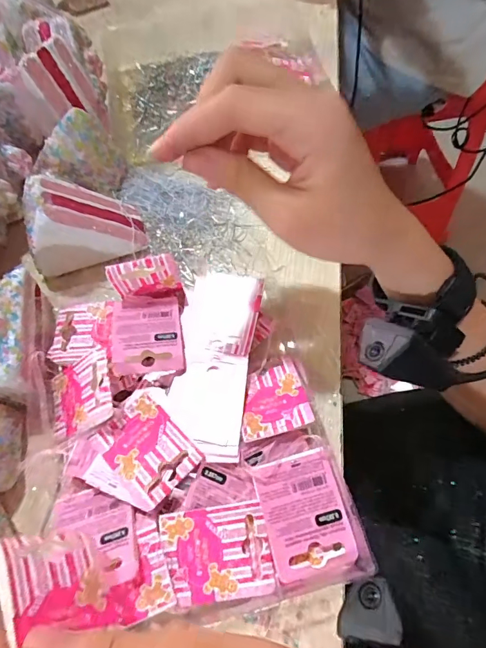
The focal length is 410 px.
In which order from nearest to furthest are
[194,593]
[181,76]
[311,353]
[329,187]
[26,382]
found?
[329,187]
[194,593]
[26,382]
[311,353]
[181,76]

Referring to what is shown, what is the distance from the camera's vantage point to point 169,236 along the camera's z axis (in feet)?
1.128

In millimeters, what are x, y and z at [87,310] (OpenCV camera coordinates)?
(-109, -10, 286)

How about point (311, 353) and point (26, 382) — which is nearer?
point (26, 382)

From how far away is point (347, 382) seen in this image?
984mm

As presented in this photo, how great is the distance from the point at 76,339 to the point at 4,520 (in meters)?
0.115

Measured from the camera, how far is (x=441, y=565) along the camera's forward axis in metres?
0.311

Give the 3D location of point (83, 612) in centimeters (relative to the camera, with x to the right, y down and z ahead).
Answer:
(-6.5, 11.7, 16.5)

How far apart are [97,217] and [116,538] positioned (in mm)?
223

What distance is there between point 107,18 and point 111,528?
1.900ft

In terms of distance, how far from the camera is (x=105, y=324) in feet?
0.926

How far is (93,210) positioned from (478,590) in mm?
402

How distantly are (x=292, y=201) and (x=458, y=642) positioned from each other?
309mm

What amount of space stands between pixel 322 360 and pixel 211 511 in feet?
0.406

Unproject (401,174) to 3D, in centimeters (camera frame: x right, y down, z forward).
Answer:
(49.9, -47.3, 128.3)

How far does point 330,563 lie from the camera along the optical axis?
0.707 ft

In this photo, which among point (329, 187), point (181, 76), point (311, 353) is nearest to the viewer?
point (329, 187)

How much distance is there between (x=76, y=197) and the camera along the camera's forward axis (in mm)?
313

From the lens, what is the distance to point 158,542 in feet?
0.727

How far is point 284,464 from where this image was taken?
0.234 meters

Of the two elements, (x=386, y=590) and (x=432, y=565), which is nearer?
(x=386, y=590)

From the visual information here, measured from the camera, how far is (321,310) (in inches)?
11.97
